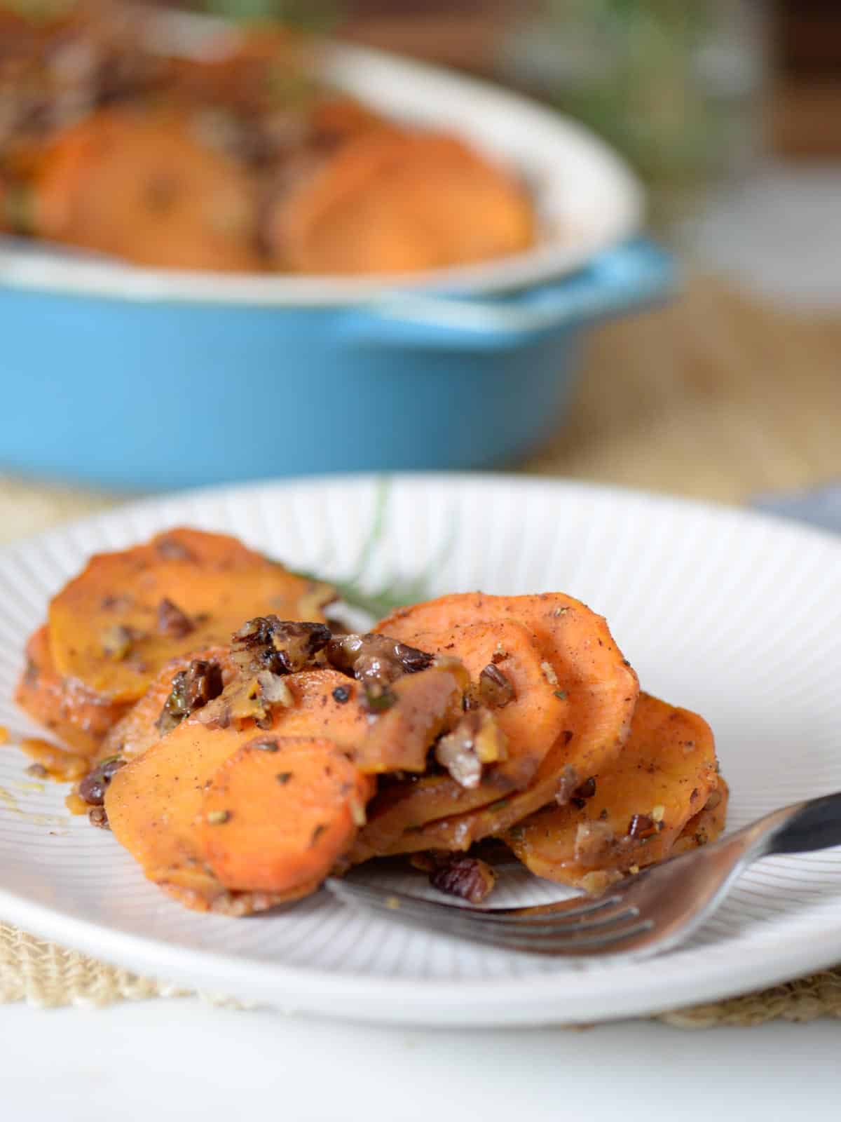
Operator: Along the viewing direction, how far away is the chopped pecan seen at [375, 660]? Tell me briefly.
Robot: Roughly 40.9 cm.
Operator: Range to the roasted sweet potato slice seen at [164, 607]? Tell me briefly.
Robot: Approximately 47.3 cm.
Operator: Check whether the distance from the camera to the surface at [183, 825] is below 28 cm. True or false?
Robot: false
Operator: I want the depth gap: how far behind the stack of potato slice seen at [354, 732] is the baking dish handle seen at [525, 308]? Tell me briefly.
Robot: About 23.2 cm.
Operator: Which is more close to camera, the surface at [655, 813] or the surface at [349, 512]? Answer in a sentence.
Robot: The nearer one is the surface at [655, 813].
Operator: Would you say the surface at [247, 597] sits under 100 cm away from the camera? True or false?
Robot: true
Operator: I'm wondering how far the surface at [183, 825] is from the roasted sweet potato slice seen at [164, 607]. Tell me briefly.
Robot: Just about 8.2 cm.
